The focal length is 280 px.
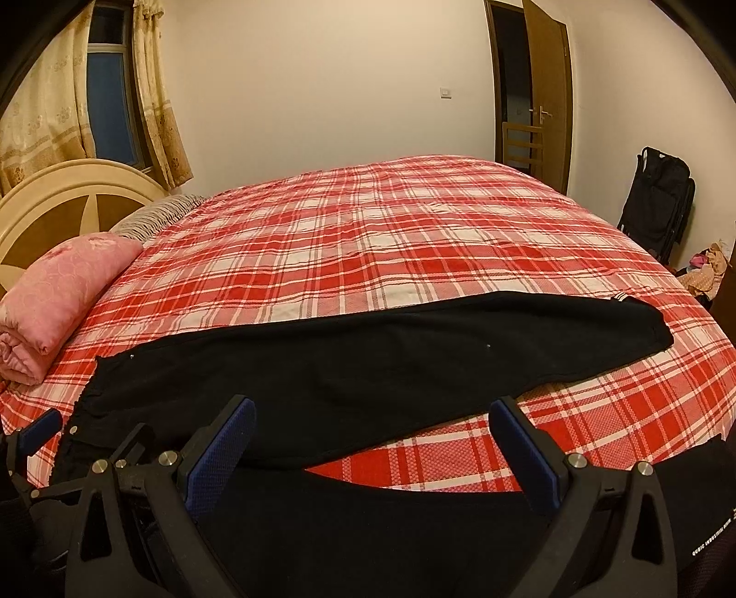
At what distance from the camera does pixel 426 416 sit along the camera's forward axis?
0.237 m

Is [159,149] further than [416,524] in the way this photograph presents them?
Yes

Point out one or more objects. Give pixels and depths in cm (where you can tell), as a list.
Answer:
- brown door [548, 92]
- pants [368, 359]: 29.8 cm

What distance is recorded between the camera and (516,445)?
8.4 centimetres

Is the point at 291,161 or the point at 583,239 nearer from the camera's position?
the point at 583,239

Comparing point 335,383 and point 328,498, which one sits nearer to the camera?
point 328,498

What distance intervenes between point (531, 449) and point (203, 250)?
2.451ft

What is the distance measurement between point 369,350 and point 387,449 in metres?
0.117

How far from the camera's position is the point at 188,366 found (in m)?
0.301

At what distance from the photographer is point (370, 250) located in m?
0.488

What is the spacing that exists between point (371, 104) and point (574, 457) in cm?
224.5

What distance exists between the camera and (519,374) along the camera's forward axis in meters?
0.255

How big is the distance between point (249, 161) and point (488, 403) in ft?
7.008

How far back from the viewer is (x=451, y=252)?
457mm

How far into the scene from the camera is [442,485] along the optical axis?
187 millimetres

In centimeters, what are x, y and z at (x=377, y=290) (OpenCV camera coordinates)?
(0.9, -3.6, 39.6)

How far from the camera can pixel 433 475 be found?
0.639ft

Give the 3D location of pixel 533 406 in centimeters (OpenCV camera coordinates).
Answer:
(15.3, 8.5, 22.6)
